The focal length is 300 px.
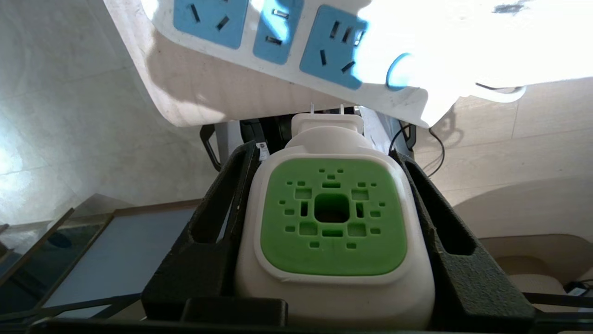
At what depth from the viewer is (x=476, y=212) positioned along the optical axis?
3.987ft

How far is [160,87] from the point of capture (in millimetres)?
216

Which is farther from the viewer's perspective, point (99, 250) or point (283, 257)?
point (99, 250)

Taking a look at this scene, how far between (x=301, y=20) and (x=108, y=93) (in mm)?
1208

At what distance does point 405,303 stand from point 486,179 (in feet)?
4.131

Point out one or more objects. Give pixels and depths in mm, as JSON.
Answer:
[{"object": "power strip", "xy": [278, 42], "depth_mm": 158}, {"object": "round button", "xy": [398, 71], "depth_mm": 162}]

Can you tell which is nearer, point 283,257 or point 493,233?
point 283,257

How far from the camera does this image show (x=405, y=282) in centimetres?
7.0

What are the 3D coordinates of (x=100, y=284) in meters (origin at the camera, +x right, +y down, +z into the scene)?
(-0.774, 0.461, 1.158)

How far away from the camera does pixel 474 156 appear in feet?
3.520

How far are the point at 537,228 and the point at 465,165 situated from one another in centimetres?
46.5

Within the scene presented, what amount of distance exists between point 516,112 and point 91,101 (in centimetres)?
152.0

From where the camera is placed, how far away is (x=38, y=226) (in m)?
1.609

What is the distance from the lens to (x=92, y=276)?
1.206 m

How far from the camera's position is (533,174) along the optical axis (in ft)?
3.550

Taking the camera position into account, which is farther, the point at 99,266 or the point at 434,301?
the point at 99,266

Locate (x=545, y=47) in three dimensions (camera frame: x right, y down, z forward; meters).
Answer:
(0.151, -0.073, 0.180)

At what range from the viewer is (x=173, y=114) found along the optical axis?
0.231 m
